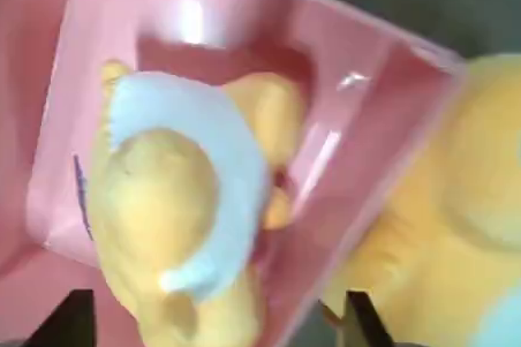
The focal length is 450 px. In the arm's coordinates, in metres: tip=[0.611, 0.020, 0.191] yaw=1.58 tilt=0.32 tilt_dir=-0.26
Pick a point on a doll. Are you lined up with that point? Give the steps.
Doll: at (181, 240)
Going straight down, the gripper lands at: (253, 151)
Error right in the image ≈ -0.032 m
Error up in the image ≈ -0.026 m
Image right, in the arm's axes = (cos(yaw), sin(yaw)) = (cos(1.58), sin(1.58)) = (-0.009, 1.000)
Image up, in the arm's axes = (-sin(yaw), cos(yaw)) = (-1.000, -0.009)
Move = error right * image right + error up * image up = -0.032 * (-0.009, 1.000) + (-0.026) * (-1.000, -0.009) = (0.026, -0.032) m
Goal = tip + move = (0.611, 0.020) + (0.026, -0.032) = (0.637, -0.012) m
Length of the move = sqrt(0.026^2 + (-0.032)^2) = 0.041 m
Lined up (within 0.02 m)? 0.041 >= 0.02, so no
